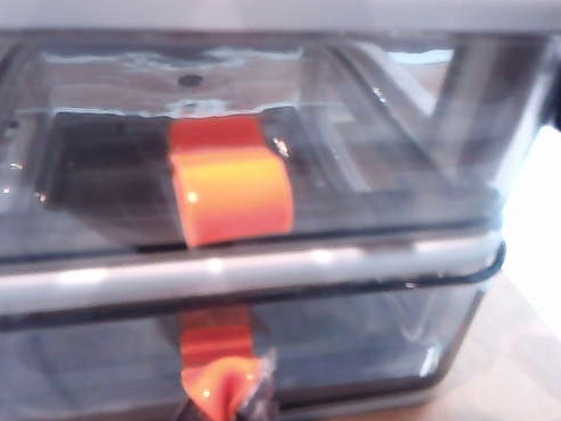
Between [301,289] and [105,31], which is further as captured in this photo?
[301,289]

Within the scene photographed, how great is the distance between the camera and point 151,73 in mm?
83

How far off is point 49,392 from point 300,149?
3.25 inches

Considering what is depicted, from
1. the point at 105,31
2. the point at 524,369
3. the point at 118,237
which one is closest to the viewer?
the point at 105,31

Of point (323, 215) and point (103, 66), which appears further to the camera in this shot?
point (323, 215)

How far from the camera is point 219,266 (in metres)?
0.10

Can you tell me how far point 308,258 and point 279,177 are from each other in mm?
25

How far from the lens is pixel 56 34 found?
0.07 meters

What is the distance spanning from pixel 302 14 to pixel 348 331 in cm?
7.5

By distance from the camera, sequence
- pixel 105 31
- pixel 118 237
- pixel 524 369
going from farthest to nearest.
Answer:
pixel 524 369 → pixel 118 237 → pixel 105 31

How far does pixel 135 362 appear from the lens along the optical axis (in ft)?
0.39

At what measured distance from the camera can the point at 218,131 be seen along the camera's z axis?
0.09 m

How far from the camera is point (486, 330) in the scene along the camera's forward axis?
169mm

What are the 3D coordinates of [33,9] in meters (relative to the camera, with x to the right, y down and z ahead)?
(-0.034, -0.028, 0.071)

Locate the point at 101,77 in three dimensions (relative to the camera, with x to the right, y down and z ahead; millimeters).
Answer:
(-29, -21, 82)

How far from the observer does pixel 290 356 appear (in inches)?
4.94

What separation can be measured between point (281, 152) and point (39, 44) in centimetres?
4.2

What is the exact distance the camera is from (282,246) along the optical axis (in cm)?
10.4

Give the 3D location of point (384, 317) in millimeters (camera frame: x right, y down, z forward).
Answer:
(25, 25, 124)

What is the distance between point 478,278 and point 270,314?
0.05 meters

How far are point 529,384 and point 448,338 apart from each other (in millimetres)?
39

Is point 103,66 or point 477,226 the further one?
point 477,226

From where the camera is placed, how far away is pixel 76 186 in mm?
92
